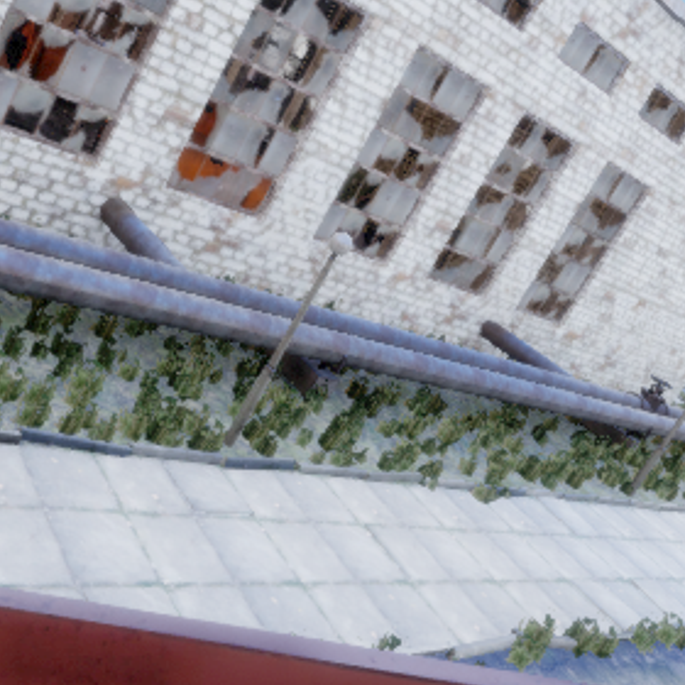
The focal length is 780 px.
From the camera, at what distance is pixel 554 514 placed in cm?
1662

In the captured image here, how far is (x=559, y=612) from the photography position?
510 inches

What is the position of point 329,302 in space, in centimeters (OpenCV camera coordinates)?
(-46, -113, 2059)

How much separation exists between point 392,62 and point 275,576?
39.8 feet

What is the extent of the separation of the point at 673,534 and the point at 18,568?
1618cm

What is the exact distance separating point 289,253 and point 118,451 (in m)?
10.0

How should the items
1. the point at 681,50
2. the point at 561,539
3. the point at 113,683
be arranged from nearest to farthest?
1. the point at 113,683
2. the point at 561,539
3. the point at 681,50

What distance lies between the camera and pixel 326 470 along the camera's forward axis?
12.4 meters

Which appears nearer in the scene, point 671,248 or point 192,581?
point 192,581

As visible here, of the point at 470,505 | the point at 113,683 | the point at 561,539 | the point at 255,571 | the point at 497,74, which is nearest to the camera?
the point at 113,683

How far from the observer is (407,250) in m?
21.3

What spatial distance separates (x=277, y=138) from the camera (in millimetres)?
39031

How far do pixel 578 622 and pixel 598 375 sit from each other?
66.2ft

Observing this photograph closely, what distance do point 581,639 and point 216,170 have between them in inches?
506

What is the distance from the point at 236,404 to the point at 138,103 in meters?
6.21

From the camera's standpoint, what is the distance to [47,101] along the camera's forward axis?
25115mm

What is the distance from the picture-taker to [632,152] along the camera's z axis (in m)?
24.9

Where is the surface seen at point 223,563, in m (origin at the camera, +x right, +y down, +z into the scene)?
(-1.38, 2.37, 9.07)

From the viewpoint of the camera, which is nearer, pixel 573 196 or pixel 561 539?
pixel 561 539

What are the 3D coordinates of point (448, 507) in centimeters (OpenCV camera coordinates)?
(156, 255, 1408)

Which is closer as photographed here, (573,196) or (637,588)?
(637,588)

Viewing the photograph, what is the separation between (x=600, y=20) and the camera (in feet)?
68.5

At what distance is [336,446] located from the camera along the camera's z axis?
1368 cm
